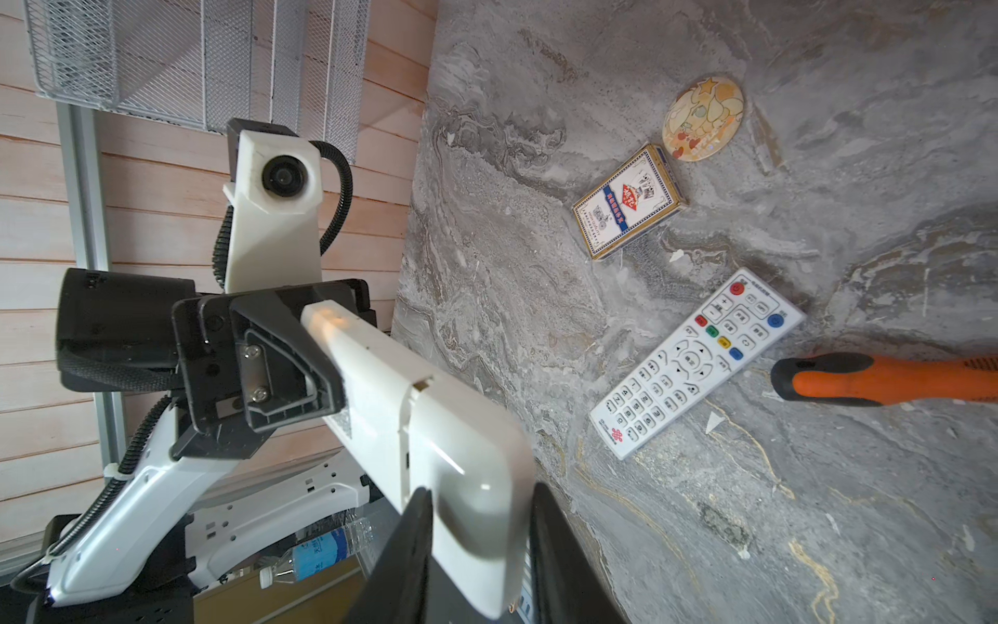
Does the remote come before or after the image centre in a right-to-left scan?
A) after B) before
B)
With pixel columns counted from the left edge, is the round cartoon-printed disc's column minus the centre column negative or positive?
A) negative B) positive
B)
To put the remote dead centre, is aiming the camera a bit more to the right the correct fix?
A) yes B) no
A)
